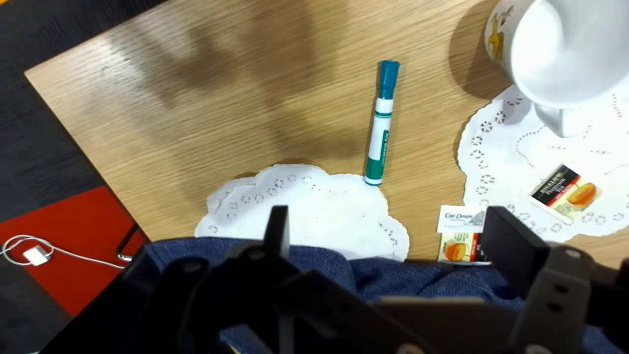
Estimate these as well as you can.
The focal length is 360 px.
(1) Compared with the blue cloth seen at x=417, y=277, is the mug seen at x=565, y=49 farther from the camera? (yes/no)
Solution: No
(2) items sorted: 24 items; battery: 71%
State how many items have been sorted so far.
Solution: 24 items have been sorted so far.
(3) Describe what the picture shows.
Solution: A wooden table seen from above holds a capped marker, white lacy doilies, a white mug and some small packets, with dark blue fabric and black gripper parts along the bottom edge.
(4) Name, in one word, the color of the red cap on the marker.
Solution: Teal
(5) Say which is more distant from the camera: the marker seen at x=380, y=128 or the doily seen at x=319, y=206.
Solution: doily
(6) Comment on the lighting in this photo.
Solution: The tabletop is well lit with soft shadows, while the gripper at the bottom is very dark.
